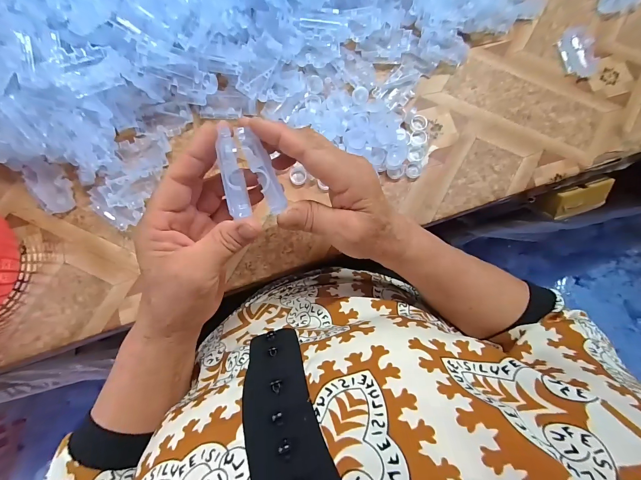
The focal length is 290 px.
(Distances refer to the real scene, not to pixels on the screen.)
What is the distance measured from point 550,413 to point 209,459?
0.198m

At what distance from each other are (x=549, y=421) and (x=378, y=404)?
94 millimetres

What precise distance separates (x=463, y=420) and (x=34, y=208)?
0.476 metres

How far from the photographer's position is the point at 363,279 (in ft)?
1.216

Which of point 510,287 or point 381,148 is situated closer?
point 510,287

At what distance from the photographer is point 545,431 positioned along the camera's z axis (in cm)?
15.8

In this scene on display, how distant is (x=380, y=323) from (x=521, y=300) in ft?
0.534

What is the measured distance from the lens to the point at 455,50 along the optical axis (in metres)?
0.377

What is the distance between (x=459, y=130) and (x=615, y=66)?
250mm

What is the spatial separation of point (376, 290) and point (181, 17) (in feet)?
1.222

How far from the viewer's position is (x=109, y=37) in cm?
32.2

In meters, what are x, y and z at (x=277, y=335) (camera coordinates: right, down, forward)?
(-0.039, 0.086, 0.261)

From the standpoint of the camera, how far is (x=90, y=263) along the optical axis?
0.338m

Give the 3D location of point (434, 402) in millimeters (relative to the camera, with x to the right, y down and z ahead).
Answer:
(66, 94, 168)

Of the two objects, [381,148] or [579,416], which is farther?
[381,148]

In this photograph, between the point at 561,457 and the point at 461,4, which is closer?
the point at 561,457

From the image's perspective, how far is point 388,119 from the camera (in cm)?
36.3

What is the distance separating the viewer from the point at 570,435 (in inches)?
6.10

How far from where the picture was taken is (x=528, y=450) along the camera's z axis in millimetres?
145

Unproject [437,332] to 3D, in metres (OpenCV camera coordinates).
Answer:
(0.089, 0.070, 0.220)

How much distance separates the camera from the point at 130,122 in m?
0.346

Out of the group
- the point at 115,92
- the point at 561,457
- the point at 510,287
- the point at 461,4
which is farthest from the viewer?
the point at 461,4

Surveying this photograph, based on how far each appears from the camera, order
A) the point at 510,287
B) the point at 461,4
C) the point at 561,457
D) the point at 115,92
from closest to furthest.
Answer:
the point at 561,457 → the point at 510,287 → the point at 115,92 → the point at 461,4
